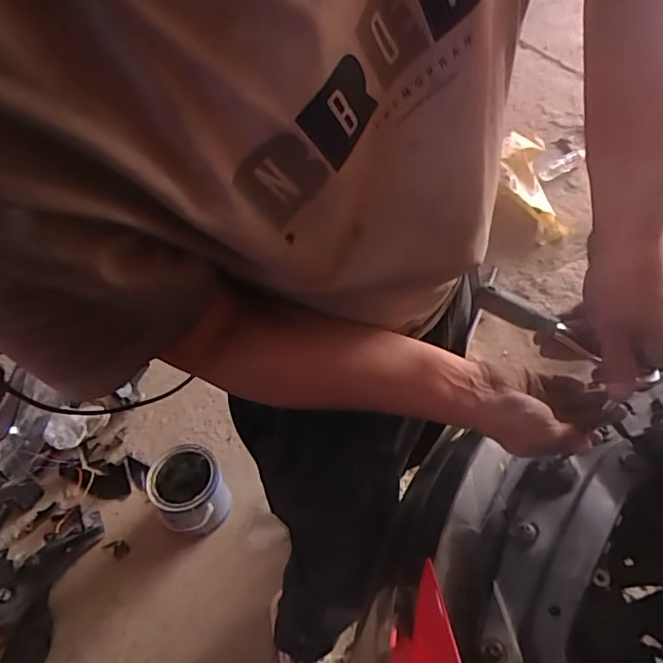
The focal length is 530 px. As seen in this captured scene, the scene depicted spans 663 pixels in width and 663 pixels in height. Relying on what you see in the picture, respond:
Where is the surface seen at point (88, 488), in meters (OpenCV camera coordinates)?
(-0.594, 0.383, 1.287)

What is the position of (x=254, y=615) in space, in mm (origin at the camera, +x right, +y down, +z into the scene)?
(-160, 594, 1101)

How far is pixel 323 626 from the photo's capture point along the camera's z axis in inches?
30.48

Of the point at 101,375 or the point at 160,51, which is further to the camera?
the point at 101,375

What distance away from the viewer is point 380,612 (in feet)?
1.88

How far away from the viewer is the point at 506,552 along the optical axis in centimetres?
47.0

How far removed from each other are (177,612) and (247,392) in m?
0.96

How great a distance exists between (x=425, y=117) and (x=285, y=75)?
0.353 ft

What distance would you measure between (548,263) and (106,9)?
1841 millimetres

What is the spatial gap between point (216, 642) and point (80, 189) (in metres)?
1.12

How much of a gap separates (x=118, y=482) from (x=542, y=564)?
1.13 meters

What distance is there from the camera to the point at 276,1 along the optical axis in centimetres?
21.0

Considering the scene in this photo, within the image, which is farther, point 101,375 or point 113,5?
point 101,375

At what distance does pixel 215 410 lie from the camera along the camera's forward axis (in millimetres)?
1446

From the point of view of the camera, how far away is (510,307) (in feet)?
1.43

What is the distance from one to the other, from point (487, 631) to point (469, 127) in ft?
1.23

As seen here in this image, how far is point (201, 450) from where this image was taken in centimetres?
122.8

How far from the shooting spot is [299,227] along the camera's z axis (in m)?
0.29

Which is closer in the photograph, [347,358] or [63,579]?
[347,358]

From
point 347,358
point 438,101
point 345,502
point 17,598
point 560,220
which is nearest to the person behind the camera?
point 438,101

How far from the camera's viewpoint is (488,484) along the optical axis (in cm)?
53.1

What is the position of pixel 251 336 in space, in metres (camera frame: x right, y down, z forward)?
(-0.057, 0.004, 0.374)

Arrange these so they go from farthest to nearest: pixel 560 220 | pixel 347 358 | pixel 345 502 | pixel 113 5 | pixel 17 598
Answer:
pixel 560 220 > pixel 17 598 > pixel 345 502 > pixel 347 358 > pixel 113 5
